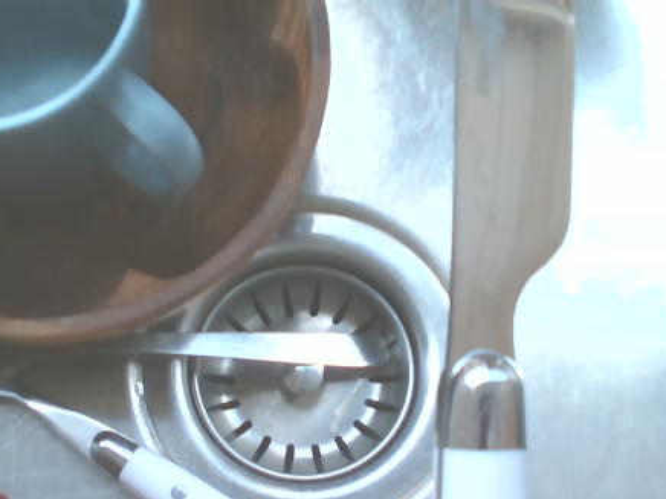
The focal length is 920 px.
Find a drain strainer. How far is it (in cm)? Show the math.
Location: (297, 423)
Edges: (276, 477), (332, 270)
Size in pixels = sqrt((332 - 276)**2 + (477 - 270)**2) = 214 px
Actual size ~ 7.7 cm
Depth = focal length * actual size / size in pixels = 920 * 7.7 / 214 = 33.1 cm
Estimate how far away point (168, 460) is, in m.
0.304
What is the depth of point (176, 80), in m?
0.326
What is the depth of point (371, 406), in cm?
32.5
